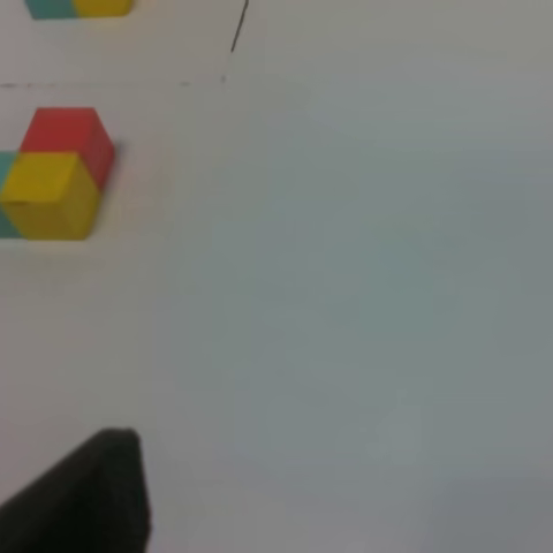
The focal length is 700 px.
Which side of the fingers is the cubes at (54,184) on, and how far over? Around 17.9 centimeters to the left.
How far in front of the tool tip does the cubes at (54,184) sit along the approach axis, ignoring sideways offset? About 32.4 centimeters along the axis.
